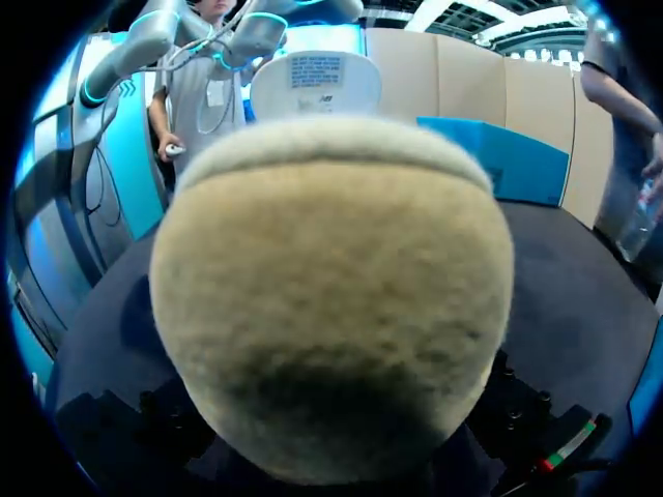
Question: Tell me how far into the scene pixel column 436, row 111 sits, measured from the camera. Use a full sentence.
Answer: From where the picture was taken, pixel column 436, row 111 is about 1.53 meters away.

Question: how far away is pixel column 388, row 104 from the camera in this shot
Use a full sentence.
Answer: Pixel column 388, row 104 has a depth from the camera of 1.54 meters.

Question: Let me know the depth of pixel column 517, row 299. Use a full sentence.
Answer: Pixel column 517, row 299 appears at a camera distance of 0.14 meters.

Question: Tell me the distance from the viewpoint to pixel column 415, row 77. Use a full sentence.
Answer: Seen from the camera, pixel column 415, row 77 lies at a depth of 1.36 meters.

